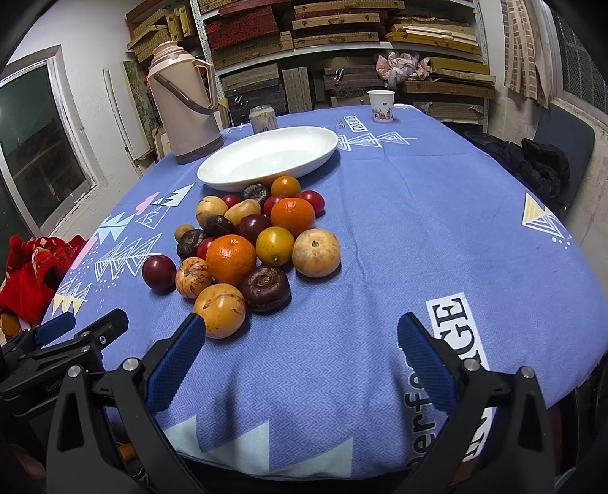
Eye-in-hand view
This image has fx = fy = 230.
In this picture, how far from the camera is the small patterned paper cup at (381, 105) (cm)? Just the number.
48.7

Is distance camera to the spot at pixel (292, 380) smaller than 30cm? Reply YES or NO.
YES.

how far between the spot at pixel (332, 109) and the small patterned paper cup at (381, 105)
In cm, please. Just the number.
25.7

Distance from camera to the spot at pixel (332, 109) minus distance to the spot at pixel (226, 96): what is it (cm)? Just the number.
-58.8

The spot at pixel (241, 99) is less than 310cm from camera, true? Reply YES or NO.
YES.

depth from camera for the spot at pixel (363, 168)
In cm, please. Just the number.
34.0

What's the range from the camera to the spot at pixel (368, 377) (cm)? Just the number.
13.0

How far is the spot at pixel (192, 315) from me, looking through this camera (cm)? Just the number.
10.4

